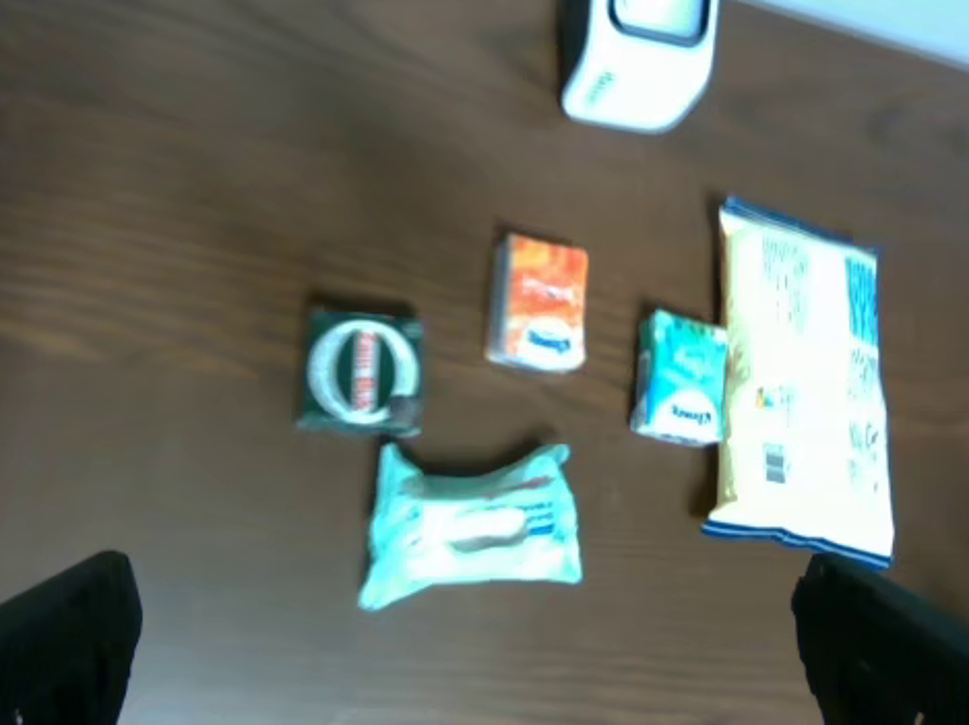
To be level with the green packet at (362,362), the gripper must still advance 24.8 centimeters.
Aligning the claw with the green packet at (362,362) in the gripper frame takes 5.2 centimeters left and 8.9 centimeters down.
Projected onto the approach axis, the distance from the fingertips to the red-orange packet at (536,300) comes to 28.9 centimeters.
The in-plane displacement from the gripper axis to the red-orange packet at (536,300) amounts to 4.3 centimeters right and 7.0 centimeters down.
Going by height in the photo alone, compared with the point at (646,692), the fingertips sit higher.
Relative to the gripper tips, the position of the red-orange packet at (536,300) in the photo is higher.
